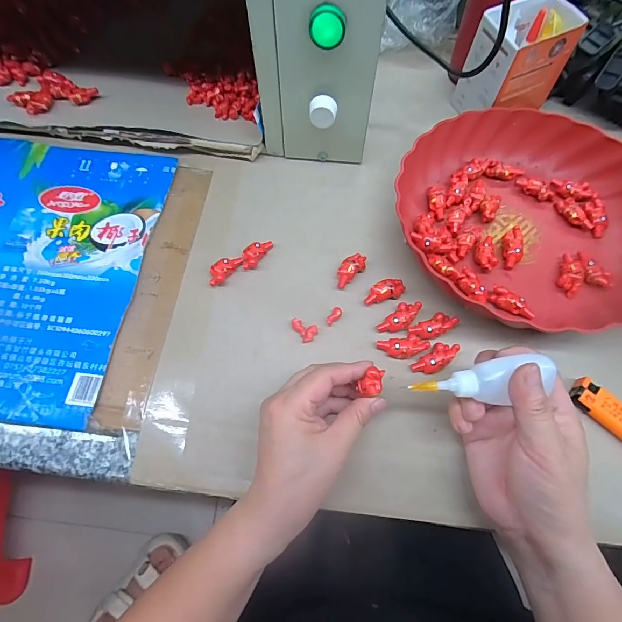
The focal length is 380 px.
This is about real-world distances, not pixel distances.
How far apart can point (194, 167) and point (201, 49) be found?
0.164 metres

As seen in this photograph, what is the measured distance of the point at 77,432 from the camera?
310 mm

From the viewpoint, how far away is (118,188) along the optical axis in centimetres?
40.2

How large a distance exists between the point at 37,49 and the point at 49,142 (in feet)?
0.447

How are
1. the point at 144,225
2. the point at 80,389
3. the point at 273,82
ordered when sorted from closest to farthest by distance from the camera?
the point at 80,389 < the point at 273,82 < the point at 144,225

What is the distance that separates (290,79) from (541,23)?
0.909 ft

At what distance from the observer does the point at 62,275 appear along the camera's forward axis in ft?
1.174

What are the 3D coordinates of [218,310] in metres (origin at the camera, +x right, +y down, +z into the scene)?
(-0.084, -0.001, 0.342)

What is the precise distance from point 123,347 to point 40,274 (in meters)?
0.116

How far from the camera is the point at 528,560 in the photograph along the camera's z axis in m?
0.245

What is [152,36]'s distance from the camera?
1.539 ft

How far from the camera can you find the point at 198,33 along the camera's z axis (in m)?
0.466

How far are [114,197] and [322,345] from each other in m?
0.271

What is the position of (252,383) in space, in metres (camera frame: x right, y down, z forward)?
(-0.049, 0.061, 0.320)

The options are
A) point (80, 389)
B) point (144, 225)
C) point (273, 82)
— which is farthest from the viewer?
point (144, 225)

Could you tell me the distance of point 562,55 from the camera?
38.4cm

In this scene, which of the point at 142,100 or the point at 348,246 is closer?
the point at 348,246

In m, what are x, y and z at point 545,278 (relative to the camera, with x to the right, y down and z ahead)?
(0.222, -0.030, 0.358)

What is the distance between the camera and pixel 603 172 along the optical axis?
382 millimetres

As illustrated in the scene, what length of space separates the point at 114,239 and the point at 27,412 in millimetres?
171

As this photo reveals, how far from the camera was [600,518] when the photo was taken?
286 millimetres

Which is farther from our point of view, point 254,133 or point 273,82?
point 254,133
